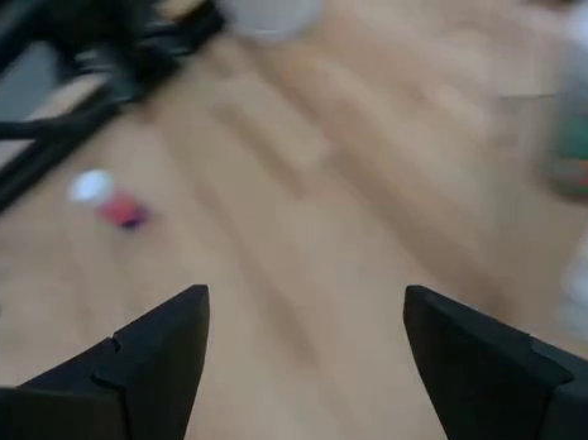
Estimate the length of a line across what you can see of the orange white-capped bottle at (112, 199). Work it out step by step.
Physical span ~ 8.5 cm
Edge pixels: (76, 178), (145, 218)
Apparent span = sqrt((145 - 76)**2 + (218 - 178)**2) = 80 px
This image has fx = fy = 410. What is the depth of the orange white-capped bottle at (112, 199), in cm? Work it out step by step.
Depth = focal length * physical span / apparent span = 410 * 8.5 / 80 = 43.6 cm
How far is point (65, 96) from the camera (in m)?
0.70
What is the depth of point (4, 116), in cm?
76.1
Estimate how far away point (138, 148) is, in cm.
55.0
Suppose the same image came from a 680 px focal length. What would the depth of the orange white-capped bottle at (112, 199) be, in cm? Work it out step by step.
Depth = focal length * physical span / apparent span = 680 * 8.5 / 80 = 72.2 cm
